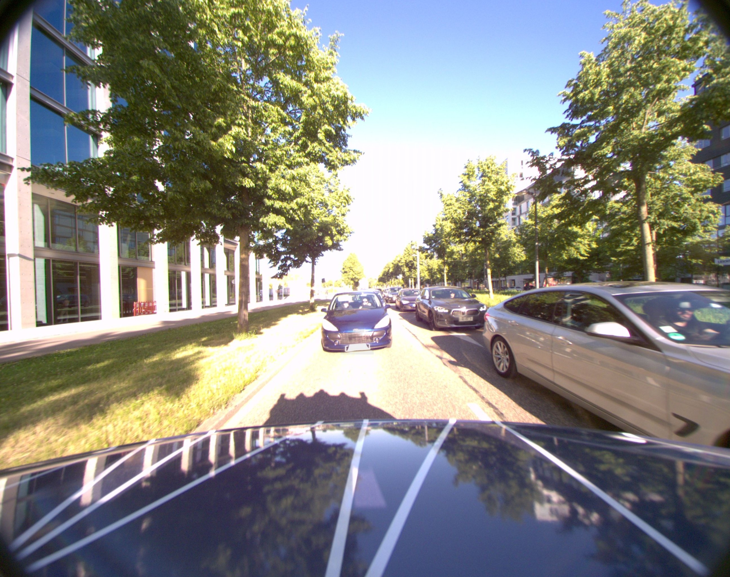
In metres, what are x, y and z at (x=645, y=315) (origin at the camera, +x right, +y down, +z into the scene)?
(2.68, 0.23, 2.46)

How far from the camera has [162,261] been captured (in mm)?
18201

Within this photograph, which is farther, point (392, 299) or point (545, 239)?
point (545, 239)

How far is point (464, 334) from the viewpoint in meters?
8.47

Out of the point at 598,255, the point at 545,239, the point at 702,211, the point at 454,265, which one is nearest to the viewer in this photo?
the point at 702,211

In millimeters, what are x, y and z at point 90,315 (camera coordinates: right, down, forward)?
(-21471, 1864, 19974)

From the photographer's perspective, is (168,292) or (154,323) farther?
(168,292)

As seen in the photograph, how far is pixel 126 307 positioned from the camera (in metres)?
17.9

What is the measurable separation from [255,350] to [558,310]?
257 inches

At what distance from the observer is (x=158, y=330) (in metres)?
11.5

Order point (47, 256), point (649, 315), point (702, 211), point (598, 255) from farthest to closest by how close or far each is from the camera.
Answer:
point (598, 255), point (702, 211), point (47, 256), point (649, 315)

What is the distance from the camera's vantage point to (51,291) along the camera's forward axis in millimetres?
14645

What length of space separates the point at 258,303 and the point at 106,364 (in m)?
27.6

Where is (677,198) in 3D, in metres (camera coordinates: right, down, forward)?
(21.77, -6.47, 17.95)

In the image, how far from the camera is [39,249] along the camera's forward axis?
1291 cm

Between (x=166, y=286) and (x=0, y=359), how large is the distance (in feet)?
42.3

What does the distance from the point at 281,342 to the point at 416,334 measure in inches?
175

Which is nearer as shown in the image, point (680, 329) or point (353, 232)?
point (680, 329)

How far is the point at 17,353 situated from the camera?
7429 millimetres

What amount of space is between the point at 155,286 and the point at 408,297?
21.5m

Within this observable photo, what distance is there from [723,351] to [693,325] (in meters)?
0.46

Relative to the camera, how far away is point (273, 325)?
11.8m

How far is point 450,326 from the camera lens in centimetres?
801
